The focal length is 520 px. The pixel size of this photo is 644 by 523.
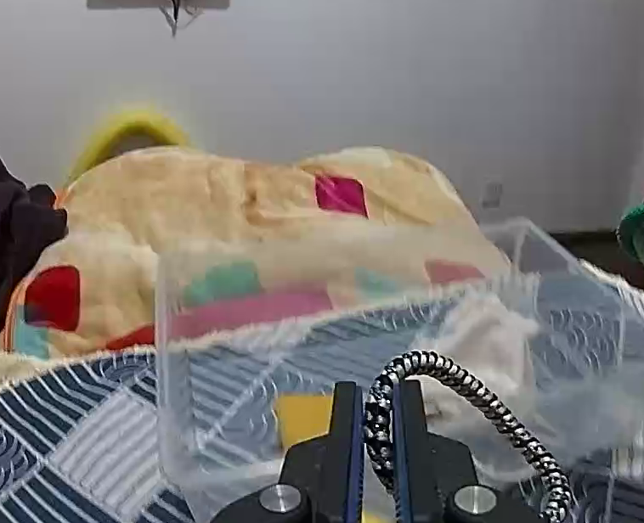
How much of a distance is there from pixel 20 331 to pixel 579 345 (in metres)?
0.584

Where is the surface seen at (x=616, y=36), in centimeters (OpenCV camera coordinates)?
(121.0, -95.9, 179.2)

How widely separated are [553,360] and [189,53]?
4.569 ft

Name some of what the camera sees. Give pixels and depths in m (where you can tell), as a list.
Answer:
- clear plastic bin (381,329)
- peach blanket (245,209): 0.768 m
- blue patterned bedspread (25,465): 0.255 m

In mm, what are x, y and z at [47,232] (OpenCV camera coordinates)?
(-386, -41, 657)

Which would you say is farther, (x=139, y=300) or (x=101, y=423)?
(x=139, y=300)

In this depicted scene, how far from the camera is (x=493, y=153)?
6.187 ft

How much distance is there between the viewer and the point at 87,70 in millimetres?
1341

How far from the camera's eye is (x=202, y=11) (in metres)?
1.366

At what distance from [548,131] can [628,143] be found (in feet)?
1.736

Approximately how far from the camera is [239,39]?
143.7cm

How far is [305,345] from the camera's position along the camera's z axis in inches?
13.97

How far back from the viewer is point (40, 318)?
0.572 meters

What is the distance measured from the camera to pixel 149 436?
282mm

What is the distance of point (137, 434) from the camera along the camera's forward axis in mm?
282

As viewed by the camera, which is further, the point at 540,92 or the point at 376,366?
the point at 540,92

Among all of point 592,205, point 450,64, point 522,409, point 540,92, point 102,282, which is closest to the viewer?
point 522,409

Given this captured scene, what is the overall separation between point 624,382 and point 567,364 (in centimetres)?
9.8
